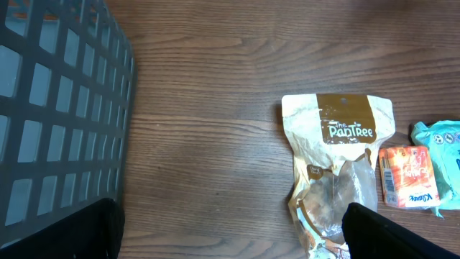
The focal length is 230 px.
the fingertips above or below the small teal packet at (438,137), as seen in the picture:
below
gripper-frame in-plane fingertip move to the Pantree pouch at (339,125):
131 mm right and 46 mm down
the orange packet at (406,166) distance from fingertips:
296 mm
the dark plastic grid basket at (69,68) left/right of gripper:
left
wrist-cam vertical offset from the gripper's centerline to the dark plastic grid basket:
37 mm up
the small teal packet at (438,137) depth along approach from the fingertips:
194 mm
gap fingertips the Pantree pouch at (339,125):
231 mm
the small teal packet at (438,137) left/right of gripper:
right
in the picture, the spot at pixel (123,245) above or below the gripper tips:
below
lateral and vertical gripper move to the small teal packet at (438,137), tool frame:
269 mm right and 67 mm down
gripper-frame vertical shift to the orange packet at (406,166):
97 mm down
